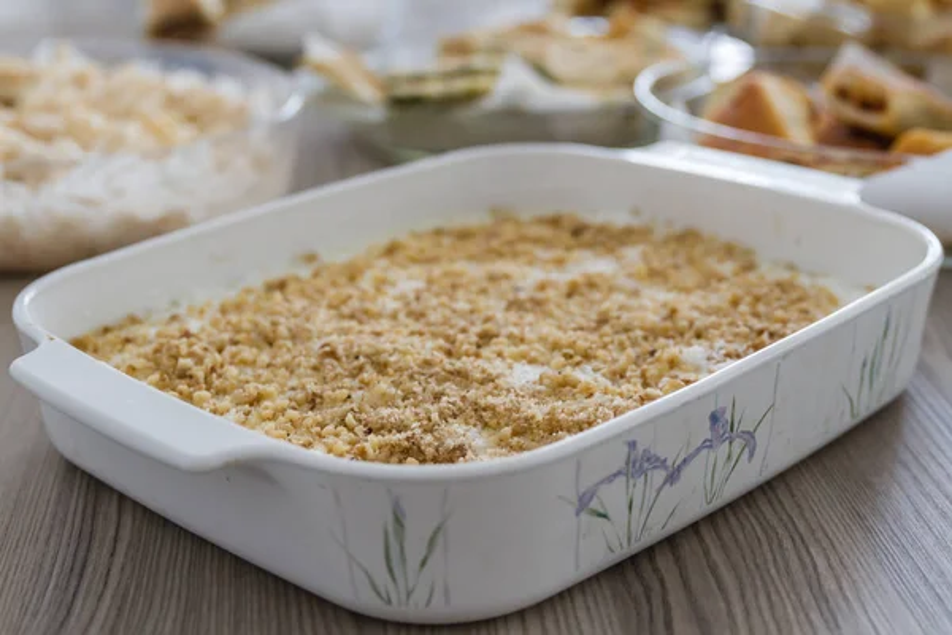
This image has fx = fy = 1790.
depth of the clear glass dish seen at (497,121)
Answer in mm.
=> 991 mm.
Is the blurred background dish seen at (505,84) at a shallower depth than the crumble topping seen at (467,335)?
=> No.
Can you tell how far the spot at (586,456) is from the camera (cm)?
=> 60.0 cm.
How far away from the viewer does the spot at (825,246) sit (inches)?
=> 31.3 in.
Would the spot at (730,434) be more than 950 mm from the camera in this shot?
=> No.
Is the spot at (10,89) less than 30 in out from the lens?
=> No.
